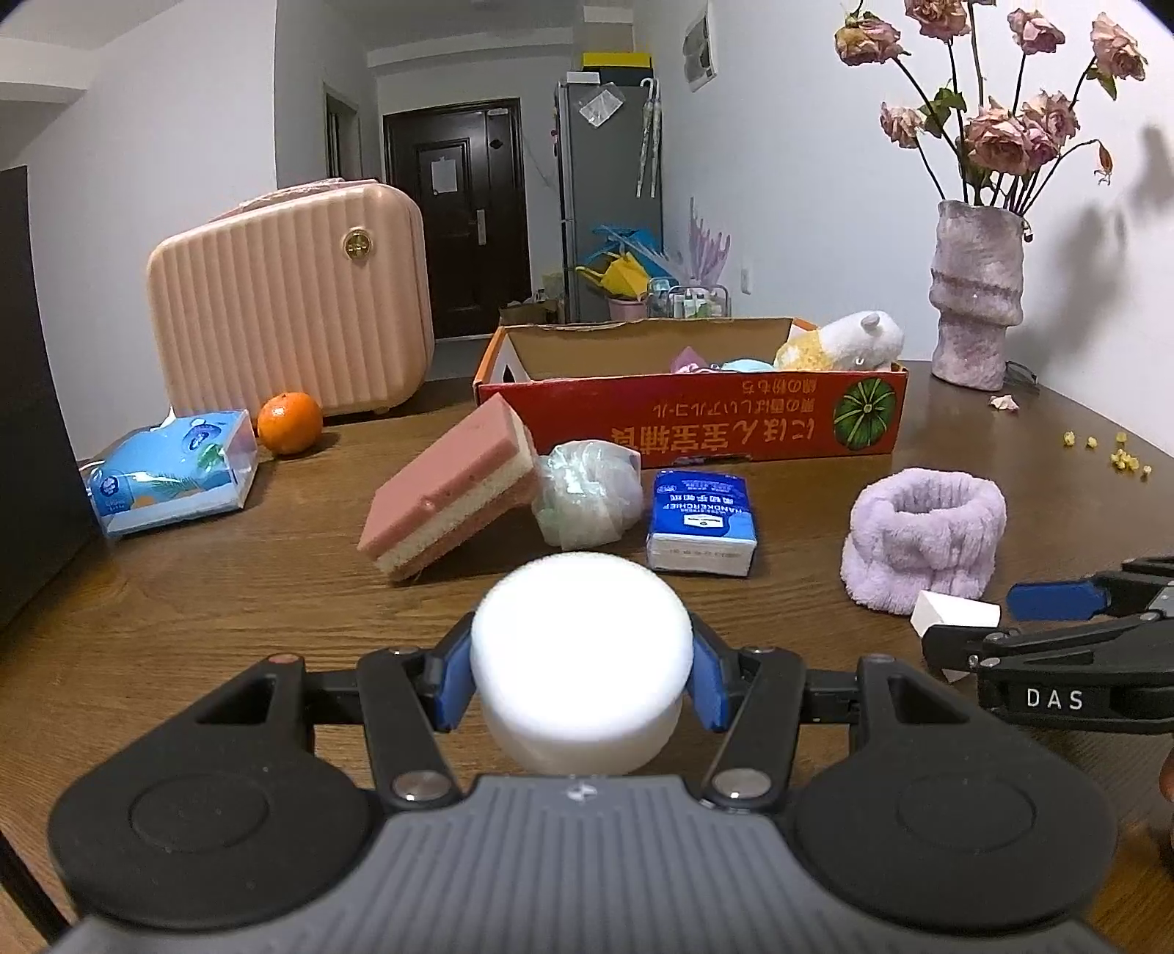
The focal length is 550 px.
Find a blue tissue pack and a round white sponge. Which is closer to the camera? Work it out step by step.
Blue tissue pack: pixel (700, 521), depth ≈ 27.5 cm
Round white sponge: pixel (580, 646), depth ≈ 12.2 cm
Depths: 12.2 < 27.5
Closer: round white sponge
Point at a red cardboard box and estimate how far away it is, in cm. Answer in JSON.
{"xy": [690, 425], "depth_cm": 37.7}
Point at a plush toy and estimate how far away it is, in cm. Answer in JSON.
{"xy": [843, 344], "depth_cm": 38.9}
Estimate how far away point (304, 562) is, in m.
0.303
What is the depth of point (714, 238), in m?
2.085
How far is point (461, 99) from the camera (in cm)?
370.2
